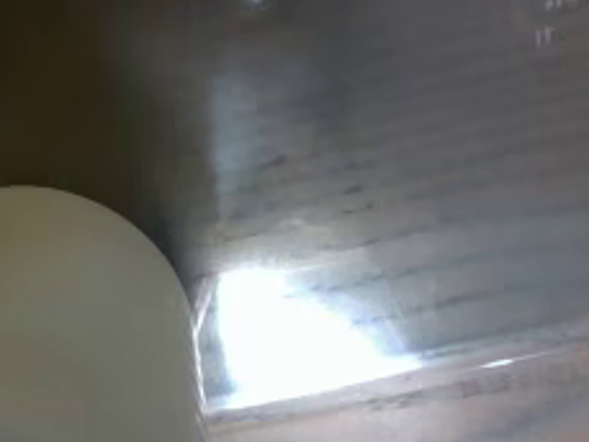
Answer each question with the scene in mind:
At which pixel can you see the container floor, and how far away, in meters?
(587, 83), 0.146 meters

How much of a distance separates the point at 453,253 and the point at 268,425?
0.050 meters

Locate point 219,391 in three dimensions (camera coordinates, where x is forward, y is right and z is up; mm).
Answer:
(162, -15, -34)

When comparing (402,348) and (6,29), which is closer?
(6,29)

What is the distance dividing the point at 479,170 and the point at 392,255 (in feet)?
0.068

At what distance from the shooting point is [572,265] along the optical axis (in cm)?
15.8

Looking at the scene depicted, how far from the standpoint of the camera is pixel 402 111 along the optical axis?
14.5cm

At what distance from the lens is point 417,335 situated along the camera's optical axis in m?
0.161

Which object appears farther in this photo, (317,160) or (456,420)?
(456,420)

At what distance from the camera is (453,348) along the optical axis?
6.42 inches

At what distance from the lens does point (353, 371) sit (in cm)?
16.3

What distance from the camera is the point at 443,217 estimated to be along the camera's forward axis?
153 millimetres

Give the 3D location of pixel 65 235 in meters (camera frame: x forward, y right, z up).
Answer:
(0.127, -0.036, -0.002)

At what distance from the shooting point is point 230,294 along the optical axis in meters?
0.155

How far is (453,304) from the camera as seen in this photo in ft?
0.523

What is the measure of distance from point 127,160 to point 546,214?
7.4 centimetres
